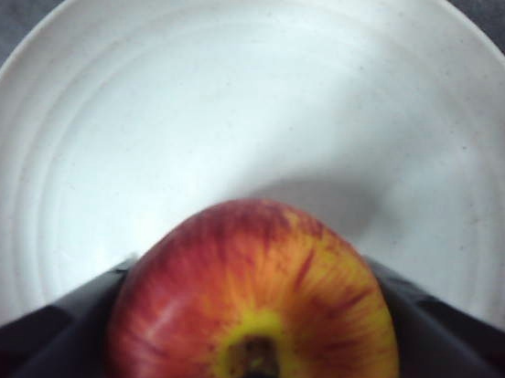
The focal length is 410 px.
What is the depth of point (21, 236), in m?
0.148
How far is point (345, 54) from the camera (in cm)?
14.1
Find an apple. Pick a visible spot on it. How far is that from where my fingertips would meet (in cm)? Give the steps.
Where the fingertips would meet: pixel (250, 268), depth ≈ 13.4 cm
Apple: pixel (250, 289), depth ≈ 8.2 cm
Forward = object depth - fingertip depth = 8.2 - 13.4 = -5.2 cm
Right of the fingertips ≈ 0.0 cm
Down from the fingertips ≈ -0.6 cm
Distance = √(forward² + right² + down²) = √((-5.2)² + 0.0² + (-0.6)²) = 5.2 cm
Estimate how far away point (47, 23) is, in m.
0.135
